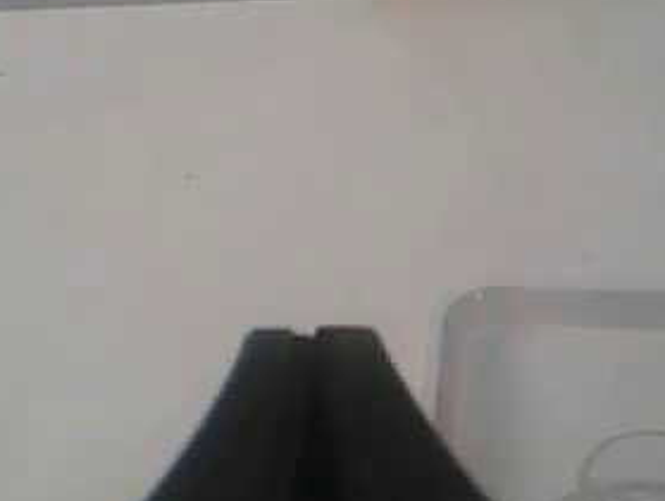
1. Give me the range from the camera to the point at (x=511, y=425). (Unit: metres) A rough figure will do.
0.40
2. Give me the range from the camera to the point at (x=5, y=146). (Unit: metres) A rough figure will do.
0.58
3. Give me the range from the camera to the point at (x=98, y=177). (Unit: metres) A rough figure will do.
0.55
